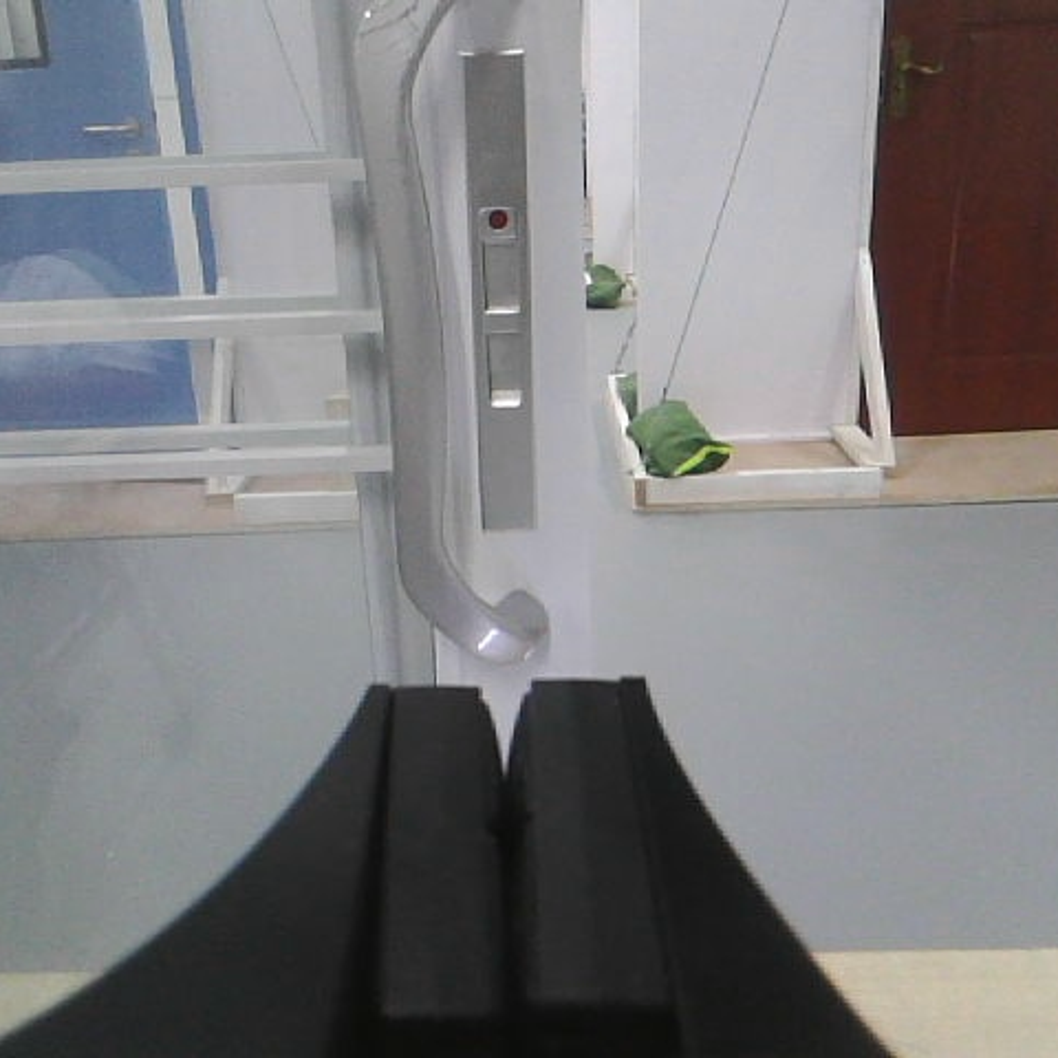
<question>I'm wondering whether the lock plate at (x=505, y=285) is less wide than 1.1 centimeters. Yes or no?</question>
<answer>No.</answer>
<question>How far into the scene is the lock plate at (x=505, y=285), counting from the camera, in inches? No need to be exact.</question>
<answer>19 inches.</answer>
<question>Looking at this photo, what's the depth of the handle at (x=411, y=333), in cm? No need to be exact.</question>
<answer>44 centimeters.</answer>
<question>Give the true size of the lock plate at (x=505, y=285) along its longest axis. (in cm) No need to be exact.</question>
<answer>21 centimeters.</answer>
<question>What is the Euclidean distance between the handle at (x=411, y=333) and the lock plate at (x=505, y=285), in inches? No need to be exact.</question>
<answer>3 inches.</answer>
